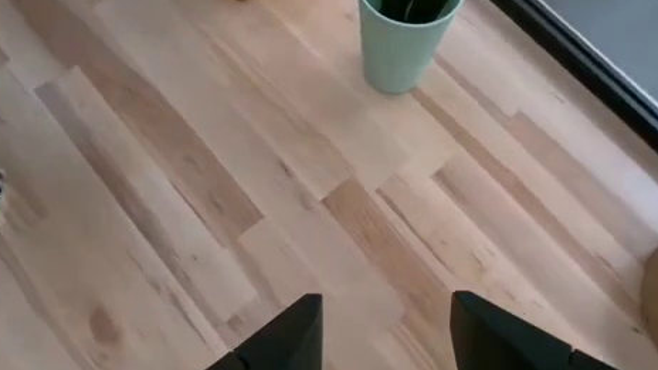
Sideways move to line up with the green cup, please. Use metres. Format: JSON Use signs: + is right.
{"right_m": 0.028}

Need depth of the green cup from the camera. Use metres. Format: JSON
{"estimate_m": 0.352}

